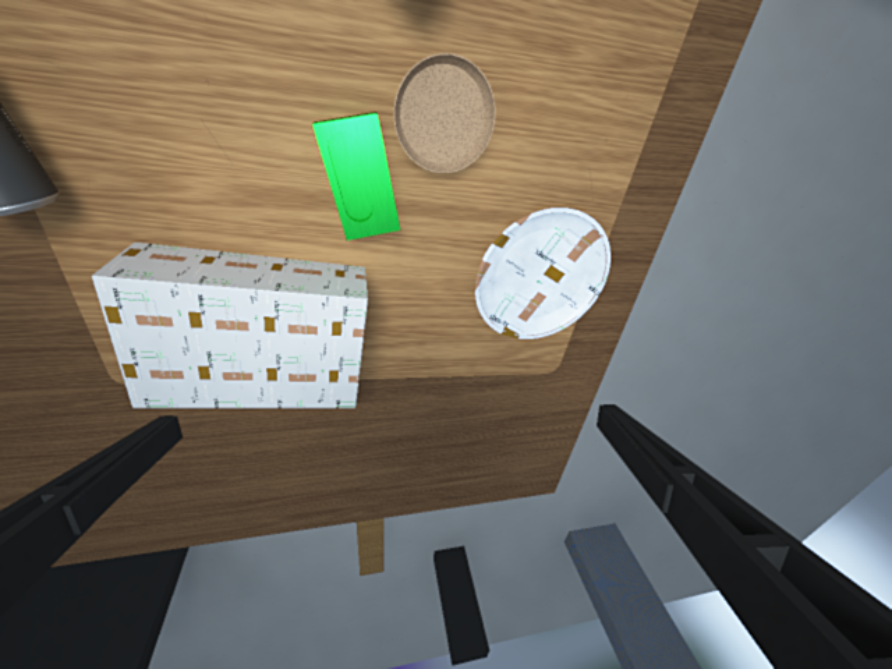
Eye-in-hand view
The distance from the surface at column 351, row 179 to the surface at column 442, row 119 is 0.090 m.
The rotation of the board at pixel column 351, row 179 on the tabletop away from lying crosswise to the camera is 83°.
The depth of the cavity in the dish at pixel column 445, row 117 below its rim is 0.010 m.
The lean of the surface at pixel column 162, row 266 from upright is 0°.
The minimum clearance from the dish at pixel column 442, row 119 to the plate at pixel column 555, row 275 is 0.072 m.
